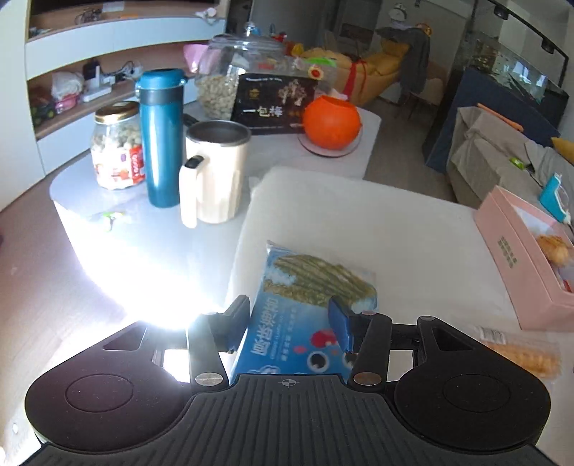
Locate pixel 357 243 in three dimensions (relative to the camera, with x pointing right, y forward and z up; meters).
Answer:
(0.066, 0.249, -0.006)

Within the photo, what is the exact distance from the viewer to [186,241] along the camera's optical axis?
0.369 meters

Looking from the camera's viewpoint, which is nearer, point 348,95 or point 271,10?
point 348,95

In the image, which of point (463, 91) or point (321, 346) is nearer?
point (321, 346)

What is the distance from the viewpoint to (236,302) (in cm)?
13.6

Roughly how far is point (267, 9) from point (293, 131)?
3132 mm

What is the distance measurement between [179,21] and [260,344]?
6.907 ft

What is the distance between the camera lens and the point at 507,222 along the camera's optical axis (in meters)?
0.263

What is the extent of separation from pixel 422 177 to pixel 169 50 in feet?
7.093

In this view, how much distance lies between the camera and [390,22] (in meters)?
3.776

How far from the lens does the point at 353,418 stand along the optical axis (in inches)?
1.84

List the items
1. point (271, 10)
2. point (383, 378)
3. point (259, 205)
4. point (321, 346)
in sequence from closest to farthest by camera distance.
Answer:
point (383, 378), point (321, 346), point (259, 205), point (271, 10)

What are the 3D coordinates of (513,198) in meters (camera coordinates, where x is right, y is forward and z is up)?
(0.344, 0.299, 0.060)

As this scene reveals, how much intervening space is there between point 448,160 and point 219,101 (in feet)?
5.963

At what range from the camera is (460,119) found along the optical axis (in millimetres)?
1494

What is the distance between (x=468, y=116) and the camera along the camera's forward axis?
4.612ft

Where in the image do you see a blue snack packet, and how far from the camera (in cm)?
(305, 305), 16.9 cm

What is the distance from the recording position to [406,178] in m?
1.634
